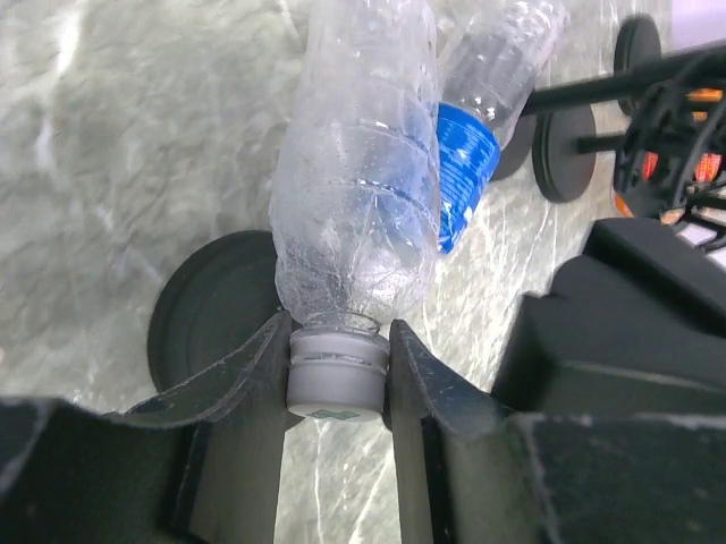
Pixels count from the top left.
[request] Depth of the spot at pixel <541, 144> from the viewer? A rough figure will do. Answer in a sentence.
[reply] The spot at pixel <541, 144> has a depth from the camera of 40 cm.
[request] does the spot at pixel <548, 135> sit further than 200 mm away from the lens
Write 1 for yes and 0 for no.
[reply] 1
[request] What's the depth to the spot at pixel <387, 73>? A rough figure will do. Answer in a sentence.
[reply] The range from the camera to the spot at pixel <387, 73> is 16 cm.
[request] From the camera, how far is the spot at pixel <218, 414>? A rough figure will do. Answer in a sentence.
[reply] From the viewpoint of this photo, the spot at pixel <218, 414> is 7 cm away.
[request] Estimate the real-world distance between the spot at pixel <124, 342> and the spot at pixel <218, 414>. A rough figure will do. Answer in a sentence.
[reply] Going straight from the spot at pixel <124, 342> to the spot at pixel <218, 414> covers 15 cm.
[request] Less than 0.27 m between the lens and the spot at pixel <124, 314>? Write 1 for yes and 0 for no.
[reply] 1
